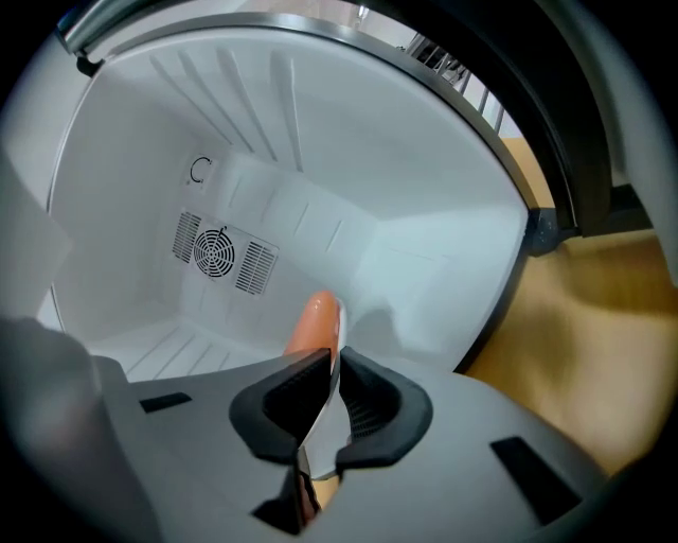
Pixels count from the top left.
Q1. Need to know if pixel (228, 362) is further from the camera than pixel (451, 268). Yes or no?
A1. yes

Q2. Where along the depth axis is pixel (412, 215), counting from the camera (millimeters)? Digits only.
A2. 180

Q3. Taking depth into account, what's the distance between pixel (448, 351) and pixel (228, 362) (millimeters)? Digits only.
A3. 337

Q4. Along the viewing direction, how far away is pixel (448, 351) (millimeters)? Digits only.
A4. 91

